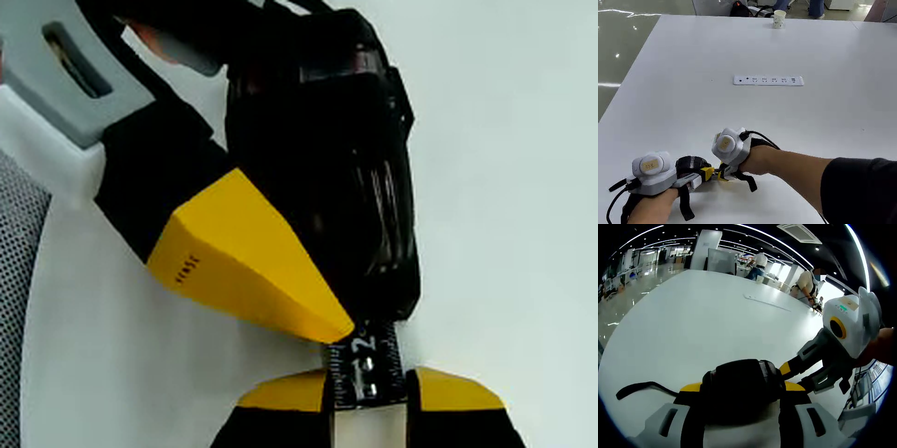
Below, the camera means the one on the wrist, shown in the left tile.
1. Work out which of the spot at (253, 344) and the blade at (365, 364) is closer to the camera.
The blade at (365, 364) is closer.
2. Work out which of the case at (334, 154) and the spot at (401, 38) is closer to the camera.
The case at (334, 154) is closer.
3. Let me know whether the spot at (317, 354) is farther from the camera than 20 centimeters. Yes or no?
no
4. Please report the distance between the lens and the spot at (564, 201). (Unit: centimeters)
Close to 13.3 centimeters.
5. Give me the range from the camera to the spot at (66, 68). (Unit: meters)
The camera is 0.080 meters from the spot at (66, 68).
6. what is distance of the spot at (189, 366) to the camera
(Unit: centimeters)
I'd say 14.9 centimeters.
